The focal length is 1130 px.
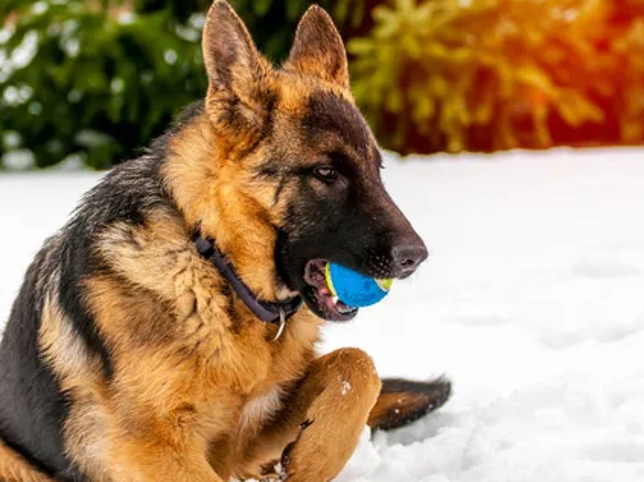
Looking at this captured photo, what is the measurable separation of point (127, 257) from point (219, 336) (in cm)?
40

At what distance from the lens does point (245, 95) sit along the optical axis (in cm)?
349

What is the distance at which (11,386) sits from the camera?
389 cm

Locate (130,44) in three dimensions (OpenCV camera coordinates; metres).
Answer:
(-1.85, -1.90, 10.93)

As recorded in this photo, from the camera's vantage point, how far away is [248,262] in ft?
11.5

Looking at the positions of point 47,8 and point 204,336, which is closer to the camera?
point 204,336

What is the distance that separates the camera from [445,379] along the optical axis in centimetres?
434

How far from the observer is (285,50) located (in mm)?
11538

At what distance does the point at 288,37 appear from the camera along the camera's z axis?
11.5 meters

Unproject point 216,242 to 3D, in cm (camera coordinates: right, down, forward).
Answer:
(-33, 0, 350)

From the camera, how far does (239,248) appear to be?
3496 mm

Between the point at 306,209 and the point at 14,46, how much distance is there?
26.9 feet

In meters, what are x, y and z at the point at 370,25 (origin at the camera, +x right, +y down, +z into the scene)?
(0.51, -2.26, 11.74)

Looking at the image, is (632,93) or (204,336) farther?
(632,93)

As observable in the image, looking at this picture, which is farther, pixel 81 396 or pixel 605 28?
pixel 605 28

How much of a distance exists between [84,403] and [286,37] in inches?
329

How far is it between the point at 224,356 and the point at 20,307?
1.02 meters

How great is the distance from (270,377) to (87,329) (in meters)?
0.59

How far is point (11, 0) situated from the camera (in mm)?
11009

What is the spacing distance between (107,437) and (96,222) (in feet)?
2.27

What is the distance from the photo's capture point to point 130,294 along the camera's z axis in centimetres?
349
